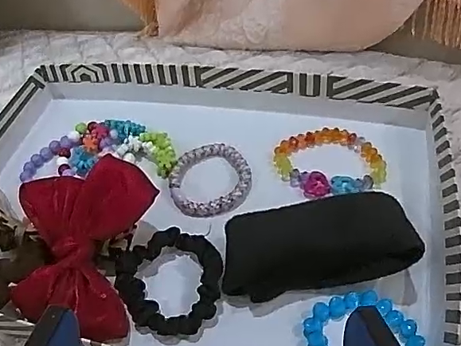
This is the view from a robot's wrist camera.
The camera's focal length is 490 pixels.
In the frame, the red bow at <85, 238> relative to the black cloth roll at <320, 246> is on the left.
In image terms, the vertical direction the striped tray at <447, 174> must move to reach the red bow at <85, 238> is down.
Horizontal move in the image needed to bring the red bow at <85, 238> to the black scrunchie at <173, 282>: right.
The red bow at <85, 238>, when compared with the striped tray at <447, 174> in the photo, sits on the left.
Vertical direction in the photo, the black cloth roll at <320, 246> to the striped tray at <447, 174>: up.
